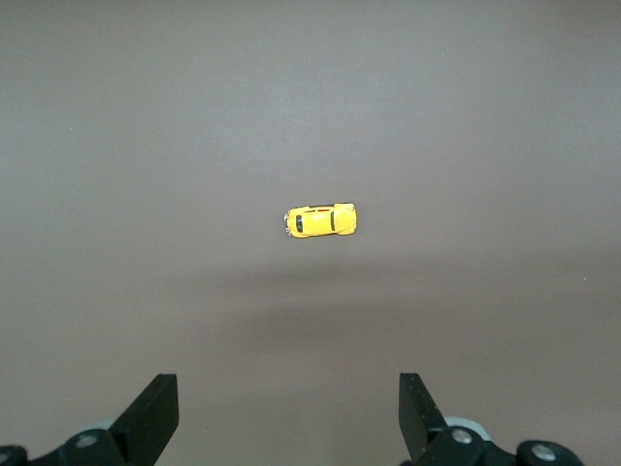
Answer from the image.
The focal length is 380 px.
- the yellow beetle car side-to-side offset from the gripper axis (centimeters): right: 4.5
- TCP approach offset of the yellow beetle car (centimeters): 40.2
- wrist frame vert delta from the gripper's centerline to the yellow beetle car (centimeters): up: 5.4
